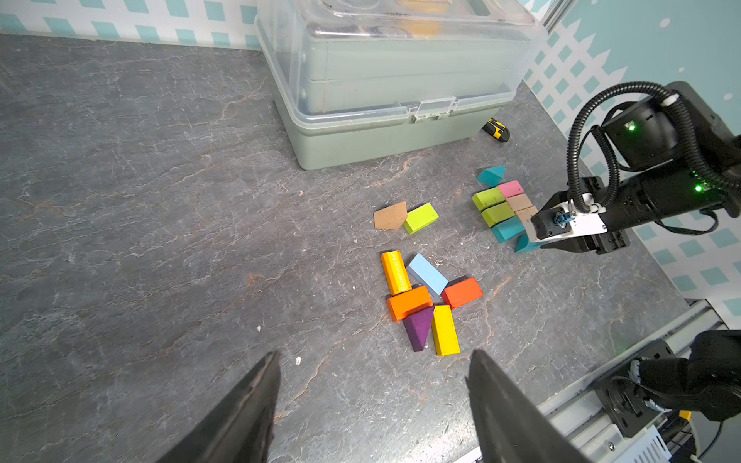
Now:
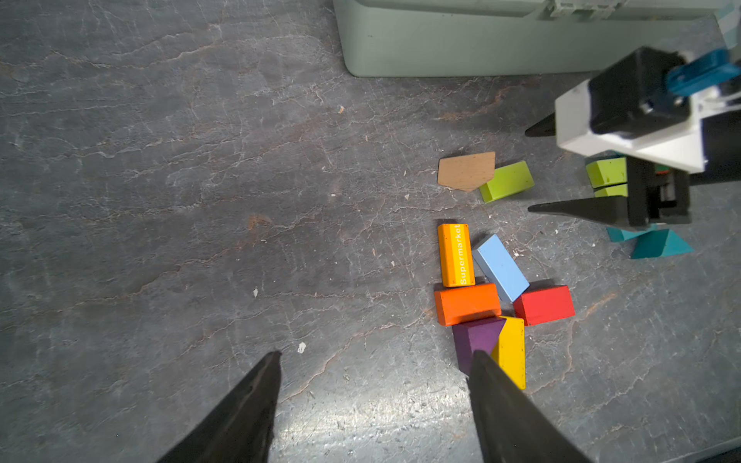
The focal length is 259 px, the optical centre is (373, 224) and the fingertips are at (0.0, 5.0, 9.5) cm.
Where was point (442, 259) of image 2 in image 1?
[387, 277]
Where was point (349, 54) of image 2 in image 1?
[301, 158]
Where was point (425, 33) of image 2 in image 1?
[346, 142]
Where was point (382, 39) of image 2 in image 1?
[321, 149]
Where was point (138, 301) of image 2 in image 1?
[172, 353]
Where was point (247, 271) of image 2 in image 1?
[250, 314]
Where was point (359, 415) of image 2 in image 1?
[348, 400]
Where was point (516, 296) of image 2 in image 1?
[441, 290]
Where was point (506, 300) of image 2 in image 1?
[436, 295]
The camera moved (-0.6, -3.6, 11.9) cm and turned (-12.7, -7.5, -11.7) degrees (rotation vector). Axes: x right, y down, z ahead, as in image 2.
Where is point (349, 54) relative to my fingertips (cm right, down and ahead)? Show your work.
In image 1: (301, 158)
Lens distortion: small, but non-square pixels can throw off triangulation
Estimated depth: about 25.7 cm
Right of the camera: about -2.4 cm
Down from the camera: about -15.8 cm
From the fingertips = (right, down, depth) - fingertips = (-2.4, -15.8, 25.7) - (0.0, 5.0, 9.5) = (-2.4, -20.8, 16.2) cm
Between the fingers? no
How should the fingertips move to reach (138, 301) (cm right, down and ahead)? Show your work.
In image 1: (172, 353)
Lens distortion: small
Corrected for the turn = (172, 353) rotated by (12.7, 7.5, 11.7) degrees = (218, 247)
Disparity in x = 218 - 138 = 80 px
Pixels from centre = 218 - 373 = -155 px
Depth = (focal length * move right - pixels from centre * move ahead) / disparity = (259 * (-0.6) - (-155) * 11.9) / 80 = (-155.4 - (-1844.5)) / 80 = 1689.1 / 80 = 21.1 cm
Right of the camera: about -19.2 cm
Down from the camera: about 5.9 cm
From the fingertips = (right, down, depth) - fingertips = (-19.2, 5.9, 21.1) - (0.0, 5.0, 9.5) = (-19.2, 0.9, 11.6) cm
Between the fingers? no
